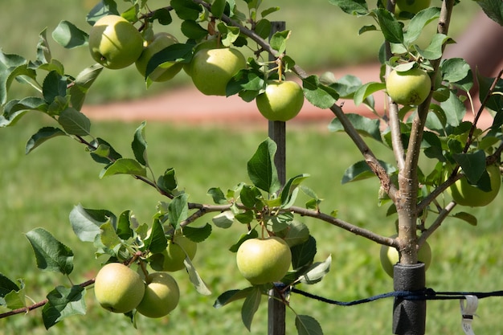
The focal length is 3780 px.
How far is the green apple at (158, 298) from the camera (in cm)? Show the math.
Opposite edges: (158, 272), (158, 318)
Physical size ≈ 6.1 cm
Apparent size = 318 - 272 = 46 px
Depth = focal length × physical size / apparent size = 3780 × 6.1 / 46 = 501.3 cm
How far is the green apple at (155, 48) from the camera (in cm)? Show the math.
Opposite edges: (159, 32), (158, 82)
Physical size ≈ 6.7 cm
Apparent size = √((159 - 158)² + (82 - 32)²) = 50 px
Depth = focal length × physical size / apparent size = 3780 × 6.7 / 50 = 506.5 cm
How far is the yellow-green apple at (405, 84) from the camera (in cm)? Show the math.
Opposite edges: (385, 86), (431, 86)
Physical size ≈ 6.1 cm
Apparent size = 431 - 385 = 46 px
Depth = focal length × physical size / apparent size = 3780 × 6.1 / 46 = 501.3 cm
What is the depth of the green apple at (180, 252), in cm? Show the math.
Opposite edges: (179, 234), (179, 270)
Physical size ≈ 4.8 cm
Apparent size = 270 - 234 = 36 px
Depth = focal length × physical size / apparent size = 3780 × 4.8 / 36 = 504.0 cm
